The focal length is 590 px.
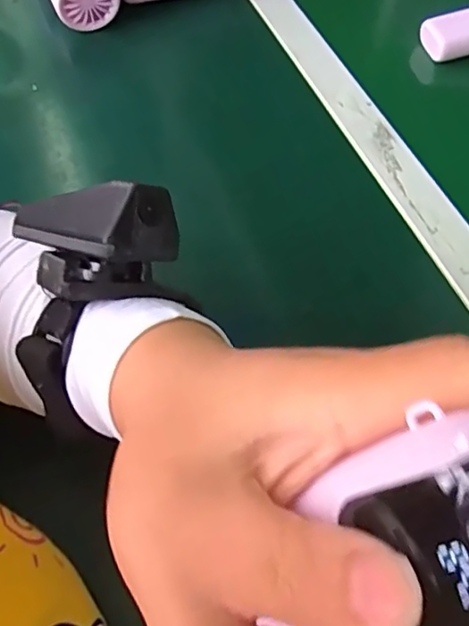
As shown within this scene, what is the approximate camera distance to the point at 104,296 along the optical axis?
221 millimetres

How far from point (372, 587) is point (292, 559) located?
15 mm

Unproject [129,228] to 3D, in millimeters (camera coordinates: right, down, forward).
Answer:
(-36, -30, 201)

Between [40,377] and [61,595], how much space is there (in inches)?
3.15

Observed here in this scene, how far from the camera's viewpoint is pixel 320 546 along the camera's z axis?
0.118 metres

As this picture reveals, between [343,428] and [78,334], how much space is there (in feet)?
0.396

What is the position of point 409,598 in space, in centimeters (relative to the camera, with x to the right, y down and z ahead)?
(3.1, 5.0, 11.2)

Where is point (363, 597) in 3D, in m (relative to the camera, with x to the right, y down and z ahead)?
(0.023, 0.050, 0.113)

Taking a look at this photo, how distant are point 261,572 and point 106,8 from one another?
49.4 cm

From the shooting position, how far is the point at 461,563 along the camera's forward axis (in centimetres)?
10.8

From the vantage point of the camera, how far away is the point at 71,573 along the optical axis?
24.7 centimetres

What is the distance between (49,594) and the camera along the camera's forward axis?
0.230m

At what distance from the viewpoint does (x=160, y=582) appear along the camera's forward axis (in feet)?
0.419

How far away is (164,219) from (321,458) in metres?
0.109

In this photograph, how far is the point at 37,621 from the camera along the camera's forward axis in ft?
0.713

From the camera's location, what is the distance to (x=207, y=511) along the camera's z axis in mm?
129

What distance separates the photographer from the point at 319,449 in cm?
13.5
